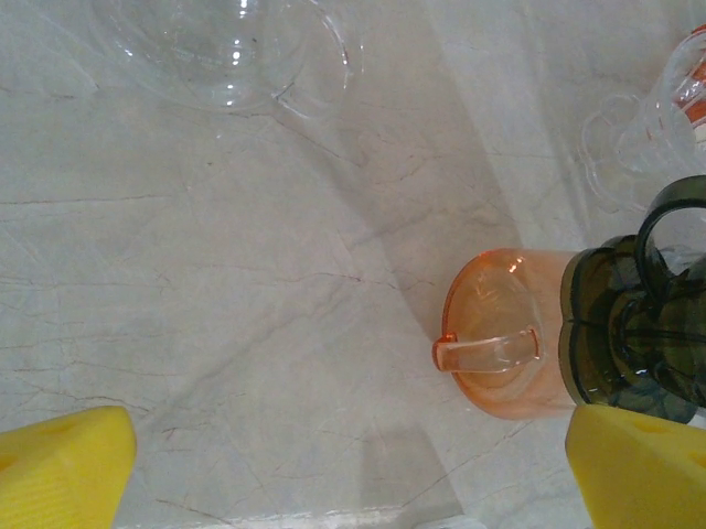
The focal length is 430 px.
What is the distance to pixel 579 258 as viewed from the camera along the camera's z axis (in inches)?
7.52

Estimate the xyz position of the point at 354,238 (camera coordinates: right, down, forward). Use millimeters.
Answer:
(5, -15, 246)

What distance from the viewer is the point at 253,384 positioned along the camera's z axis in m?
0.21

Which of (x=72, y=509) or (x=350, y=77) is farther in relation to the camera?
(x=350, y=77)

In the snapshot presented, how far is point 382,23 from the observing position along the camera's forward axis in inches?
10.99

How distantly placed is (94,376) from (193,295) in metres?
0.05

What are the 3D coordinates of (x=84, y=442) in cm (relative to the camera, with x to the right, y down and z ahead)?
(-4.7, 3.2, 7.7)

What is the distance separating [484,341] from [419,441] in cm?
8.4

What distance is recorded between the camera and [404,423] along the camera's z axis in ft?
0.79

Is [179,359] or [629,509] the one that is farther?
[179,359]

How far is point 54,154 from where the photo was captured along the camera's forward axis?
189 mm

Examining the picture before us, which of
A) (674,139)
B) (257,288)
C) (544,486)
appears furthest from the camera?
(674,139)

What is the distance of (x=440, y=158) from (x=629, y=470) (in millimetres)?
234

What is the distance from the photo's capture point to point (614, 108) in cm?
37.6

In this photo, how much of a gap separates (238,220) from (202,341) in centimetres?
6.2

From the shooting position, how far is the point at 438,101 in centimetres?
29.0

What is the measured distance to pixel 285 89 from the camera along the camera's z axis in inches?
9.53

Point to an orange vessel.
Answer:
[502,331]
